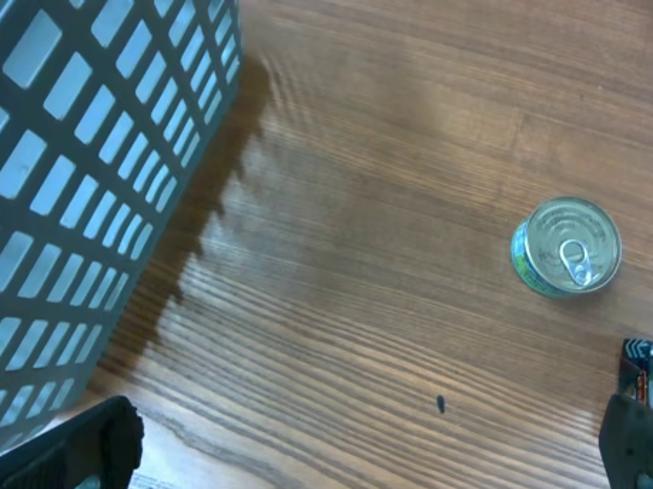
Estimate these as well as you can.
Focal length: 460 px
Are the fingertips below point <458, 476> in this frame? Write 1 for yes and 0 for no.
0.
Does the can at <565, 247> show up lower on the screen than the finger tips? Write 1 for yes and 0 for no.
0.
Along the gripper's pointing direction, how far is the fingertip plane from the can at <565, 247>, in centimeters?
24.3 centimeters from the fingertips.
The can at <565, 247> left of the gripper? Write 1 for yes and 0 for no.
0
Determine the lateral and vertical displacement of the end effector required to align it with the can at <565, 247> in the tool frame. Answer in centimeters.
Move 14.5 centimeters to the right and 7.3 centimeters down.
